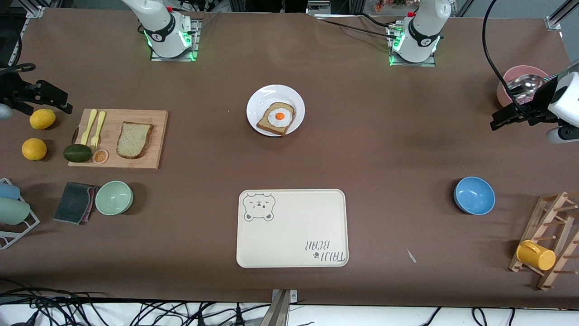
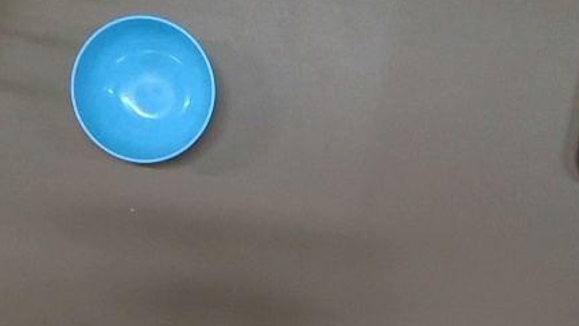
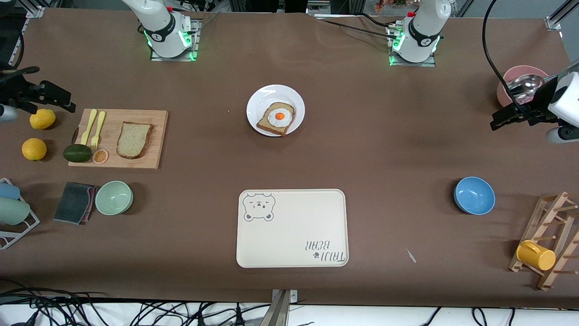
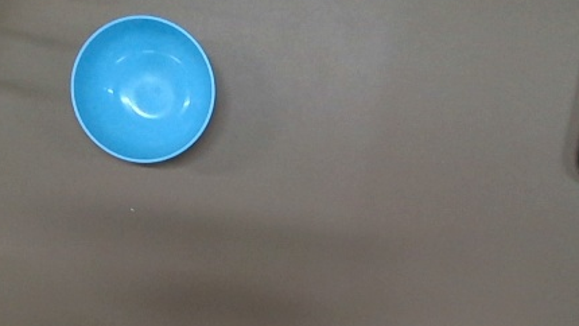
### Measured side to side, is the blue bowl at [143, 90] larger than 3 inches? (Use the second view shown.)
yes

